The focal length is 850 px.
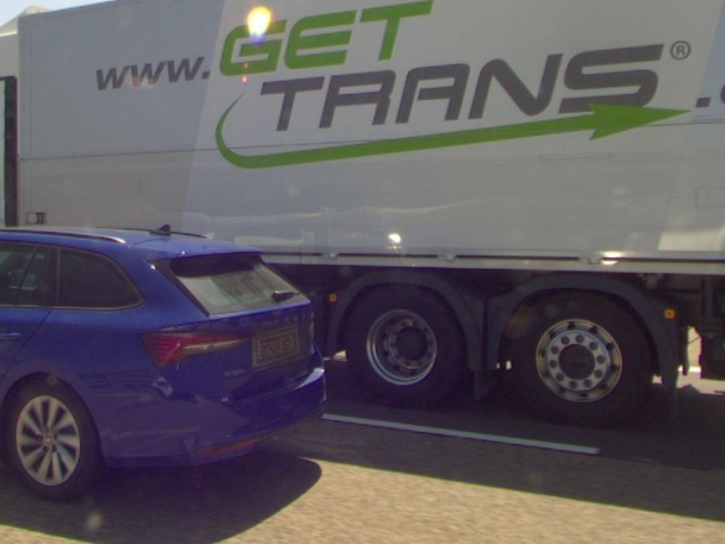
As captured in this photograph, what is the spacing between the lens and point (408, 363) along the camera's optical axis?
7416mm

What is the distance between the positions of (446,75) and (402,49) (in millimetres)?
444

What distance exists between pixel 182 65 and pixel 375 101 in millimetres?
1967

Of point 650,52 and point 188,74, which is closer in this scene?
point 650,52

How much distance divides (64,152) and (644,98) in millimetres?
5354

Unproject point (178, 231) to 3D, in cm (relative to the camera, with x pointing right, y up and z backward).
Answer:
(-125, 26, -563)

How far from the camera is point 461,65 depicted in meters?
6.82

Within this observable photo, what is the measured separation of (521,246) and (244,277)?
3016 mm

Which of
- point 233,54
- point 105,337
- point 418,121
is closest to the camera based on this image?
point 105,337

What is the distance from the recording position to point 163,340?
4.22 metres

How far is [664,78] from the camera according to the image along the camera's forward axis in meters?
6.31

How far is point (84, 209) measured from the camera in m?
8.20

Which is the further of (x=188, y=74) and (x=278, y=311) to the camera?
(x=188, y=74)

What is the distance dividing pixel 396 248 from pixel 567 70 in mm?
1864

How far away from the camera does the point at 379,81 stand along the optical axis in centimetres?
705

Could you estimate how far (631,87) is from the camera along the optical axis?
6.37 metres

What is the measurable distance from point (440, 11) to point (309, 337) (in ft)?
10.7

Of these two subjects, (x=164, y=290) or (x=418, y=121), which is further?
(x=418, y=121)

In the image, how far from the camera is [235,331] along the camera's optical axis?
4.27m

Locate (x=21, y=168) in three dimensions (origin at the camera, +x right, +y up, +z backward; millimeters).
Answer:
(-3604, 1041, -8496)

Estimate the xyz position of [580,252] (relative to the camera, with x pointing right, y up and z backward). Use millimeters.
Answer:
(1551, 152, -6536)

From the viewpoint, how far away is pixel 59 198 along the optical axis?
27.7 ft

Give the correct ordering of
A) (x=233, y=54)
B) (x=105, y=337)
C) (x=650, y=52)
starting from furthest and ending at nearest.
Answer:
(x=233, y=54) → (x=650, y=52) → (x=105, y=337)
